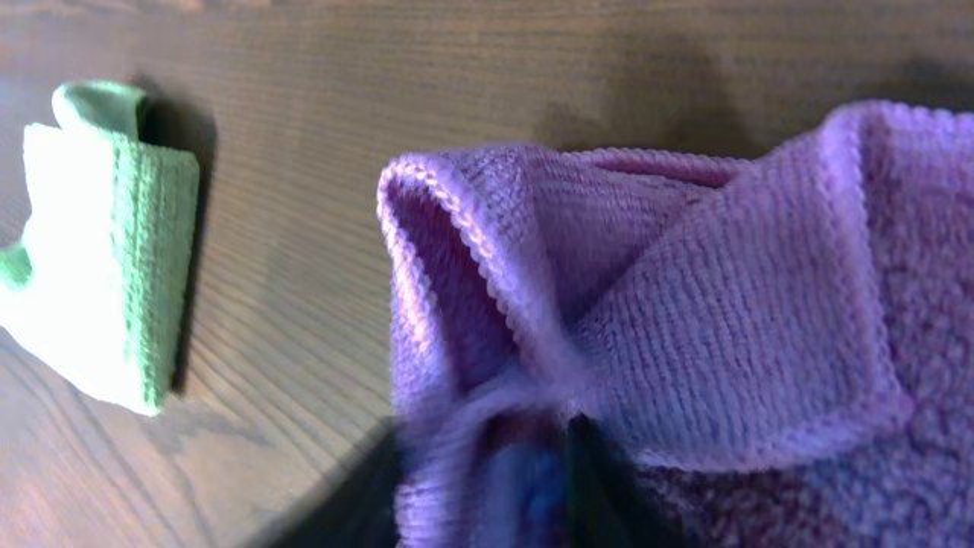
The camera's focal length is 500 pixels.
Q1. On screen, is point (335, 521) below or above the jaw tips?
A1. Below.

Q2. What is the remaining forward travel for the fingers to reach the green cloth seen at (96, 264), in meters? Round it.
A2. 0.13 meters.

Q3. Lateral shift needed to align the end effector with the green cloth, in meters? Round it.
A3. Left: 0.18 meters.

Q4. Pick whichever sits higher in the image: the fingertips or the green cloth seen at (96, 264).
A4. The green cloth seen at (96, 264).

